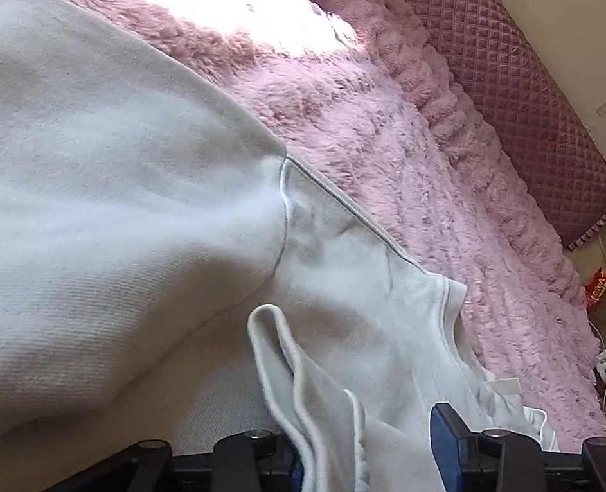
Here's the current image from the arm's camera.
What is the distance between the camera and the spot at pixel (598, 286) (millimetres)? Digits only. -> 1690
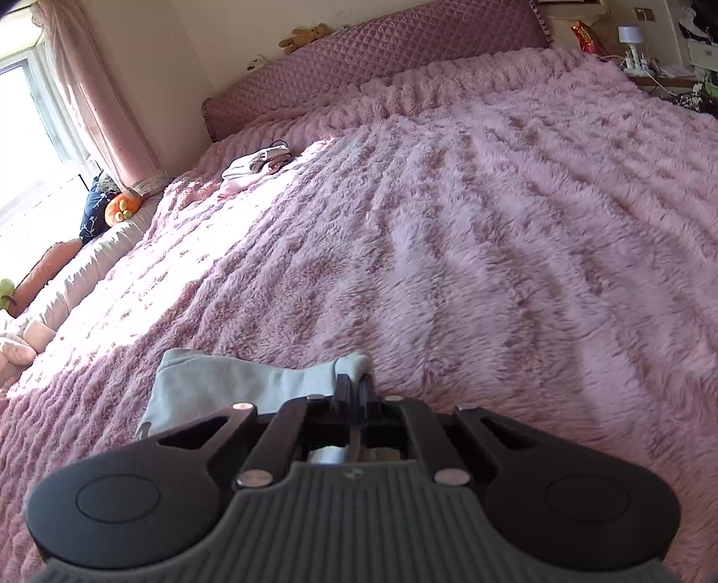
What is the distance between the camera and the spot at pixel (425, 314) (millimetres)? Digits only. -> 258
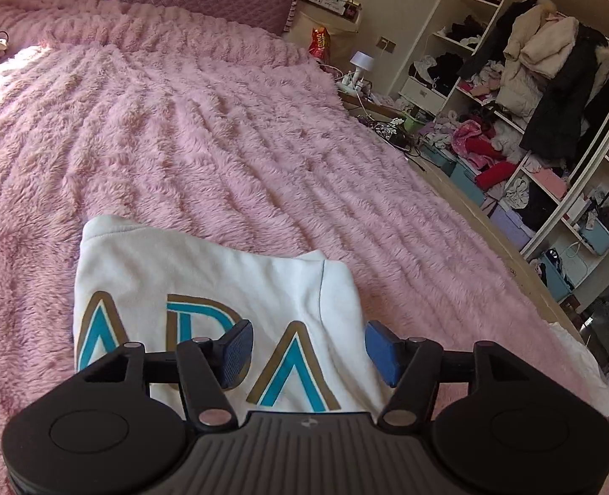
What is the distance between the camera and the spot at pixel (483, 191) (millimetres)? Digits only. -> 1754
